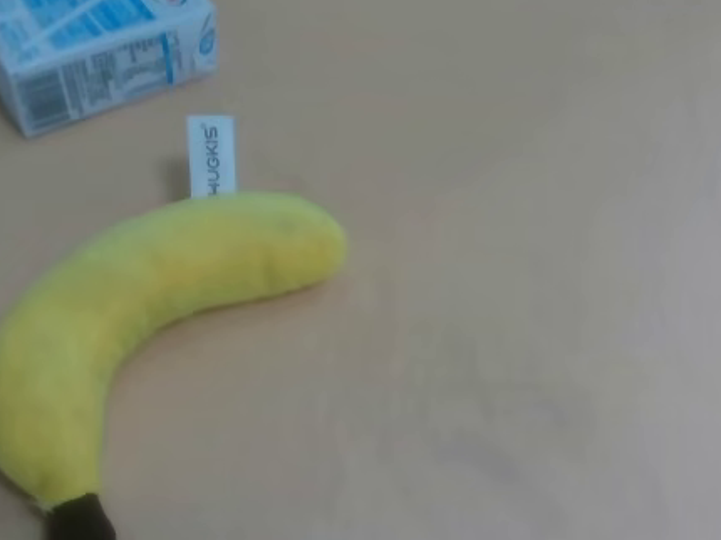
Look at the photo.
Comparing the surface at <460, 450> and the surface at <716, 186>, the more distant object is the surface at <716, 186>.
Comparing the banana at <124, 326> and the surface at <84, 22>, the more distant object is the surface at <84, 22>.
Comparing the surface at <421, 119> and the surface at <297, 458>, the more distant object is the surface at <421, 119>.
